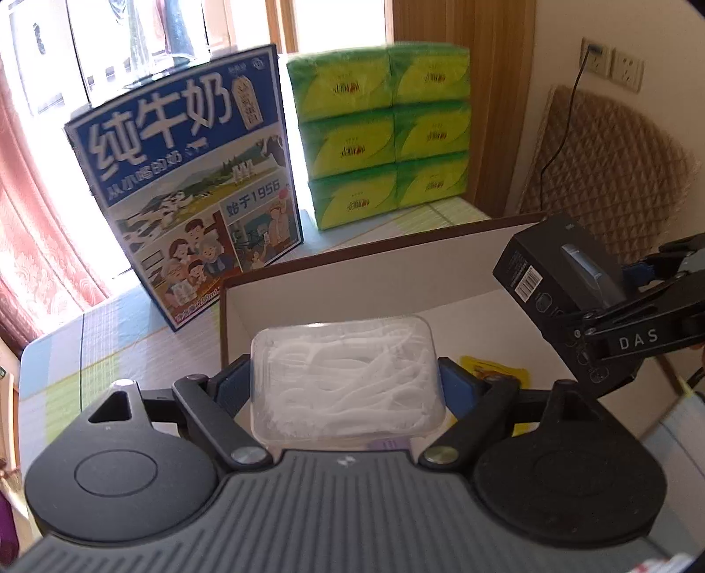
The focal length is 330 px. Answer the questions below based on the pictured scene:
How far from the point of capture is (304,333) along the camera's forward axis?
14.5 centimetres

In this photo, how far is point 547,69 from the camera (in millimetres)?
607

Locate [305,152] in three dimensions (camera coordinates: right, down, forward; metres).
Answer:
(-0.053, -0.167, 0.401)

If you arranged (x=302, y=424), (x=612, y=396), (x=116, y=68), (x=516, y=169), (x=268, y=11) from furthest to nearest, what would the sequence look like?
(x=116, y=68), (x=516, y=169), (x=268, y=11), (x=612, y=396), (x=302, y=424)

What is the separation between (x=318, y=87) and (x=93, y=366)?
46.7 cm

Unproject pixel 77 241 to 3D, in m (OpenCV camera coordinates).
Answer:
(-1.053, -0.155, 0.960)

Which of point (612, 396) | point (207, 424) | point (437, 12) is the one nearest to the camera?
point (207, 424)

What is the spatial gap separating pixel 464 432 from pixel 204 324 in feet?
1.229

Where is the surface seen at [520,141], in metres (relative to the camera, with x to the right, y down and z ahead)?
(0.515, -0.412, 0.808)

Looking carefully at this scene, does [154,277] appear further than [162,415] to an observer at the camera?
Yes

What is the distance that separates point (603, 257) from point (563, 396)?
0.605 feet

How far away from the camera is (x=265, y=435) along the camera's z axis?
0.121m

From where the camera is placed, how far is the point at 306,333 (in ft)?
0.475

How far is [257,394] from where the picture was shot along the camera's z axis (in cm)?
12.9

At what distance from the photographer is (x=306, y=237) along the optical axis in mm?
482

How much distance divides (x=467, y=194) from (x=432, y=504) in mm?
858

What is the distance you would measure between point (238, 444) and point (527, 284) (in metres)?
0.204

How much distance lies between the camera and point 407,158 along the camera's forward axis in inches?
17.87

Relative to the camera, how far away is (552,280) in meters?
0.181

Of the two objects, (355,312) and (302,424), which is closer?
(302,424)

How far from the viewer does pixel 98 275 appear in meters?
1.080

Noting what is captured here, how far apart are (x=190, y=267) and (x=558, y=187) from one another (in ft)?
2.792

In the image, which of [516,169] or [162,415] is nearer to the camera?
[162,415]
